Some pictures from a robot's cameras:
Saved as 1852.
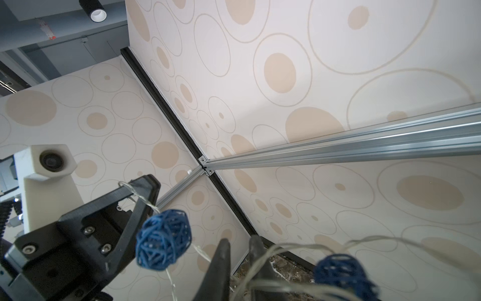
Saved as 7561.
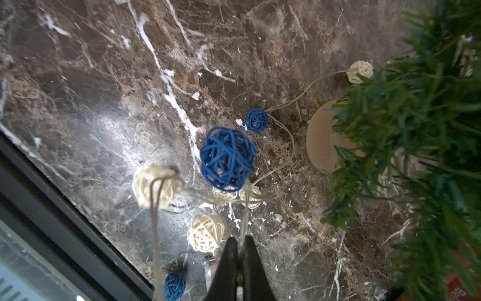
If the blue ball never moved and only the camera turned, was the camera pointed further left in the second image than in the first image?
yes
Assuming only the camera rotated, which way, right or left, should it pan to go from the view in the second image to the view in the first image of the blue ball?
right
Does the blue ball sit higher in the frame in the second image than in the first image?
yes
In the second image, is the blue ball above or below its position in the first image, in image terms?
above
